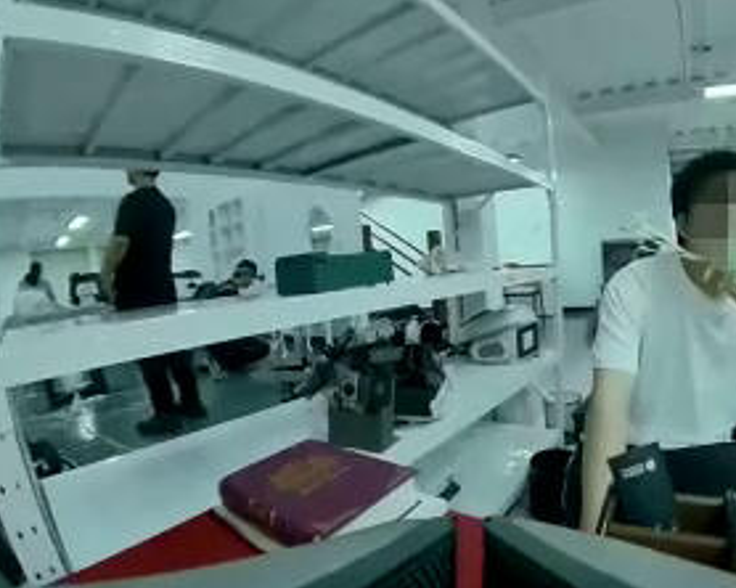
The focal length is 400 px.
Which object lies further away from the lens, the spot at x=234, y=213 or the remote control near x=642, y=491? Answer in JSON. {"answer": "spot at x=234, y=213"}
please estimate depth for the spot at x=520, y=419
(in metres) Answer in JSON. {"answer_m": 2.09}
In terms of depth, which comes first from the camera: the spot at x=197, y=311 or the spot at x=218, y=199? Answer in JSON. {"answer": "spot at x=197, y=311"}
